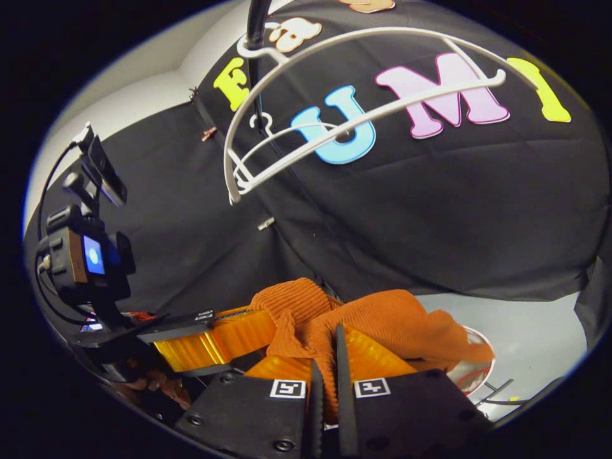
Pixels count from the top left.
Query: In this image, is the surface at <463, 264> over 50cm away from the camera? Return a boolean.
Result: True
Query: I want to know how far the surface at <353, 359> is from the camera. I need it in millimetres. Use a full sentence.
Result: The z-distance from the camera to the surface at <353, 359> is 84mm.
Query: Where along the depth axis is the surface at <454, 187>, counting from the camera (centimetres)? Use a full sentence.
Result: From the lens, the surface at <454, 187> is about 53.1cm away.
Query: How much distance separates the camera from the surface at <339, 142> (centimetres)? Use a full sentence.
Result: The camera sees the surface at <339, 142> at a depth of 67.9cm.
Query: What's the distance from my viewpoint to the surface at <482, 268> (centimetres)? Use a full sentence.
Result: The surface at <482, 268> has a depth from the camera of 64.7cm.
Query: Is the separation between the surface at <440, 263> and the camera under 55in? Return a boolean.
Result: True
